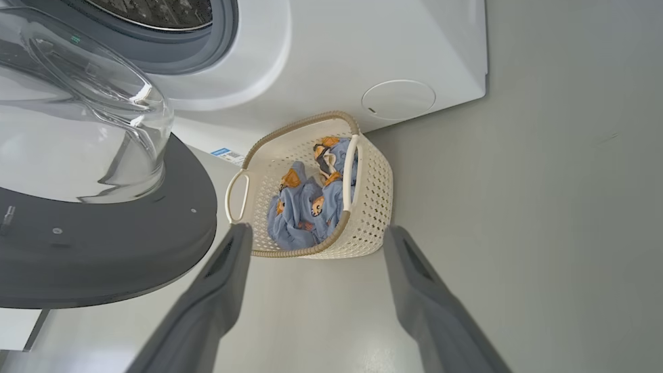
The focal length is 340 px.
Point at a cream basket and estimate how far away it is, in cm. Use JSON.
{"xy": [285, 147], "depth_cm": 63.3}
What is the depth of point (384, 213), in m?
0.502
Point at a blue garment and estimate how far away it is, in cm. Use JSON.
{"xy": [288, 218], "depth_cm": 57.8}
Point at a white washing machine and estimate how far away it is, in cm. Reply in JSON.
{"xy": [282, 28], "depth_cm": 40.2}
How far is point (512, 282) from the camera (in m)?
0.384
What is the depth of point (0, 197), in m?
0.272
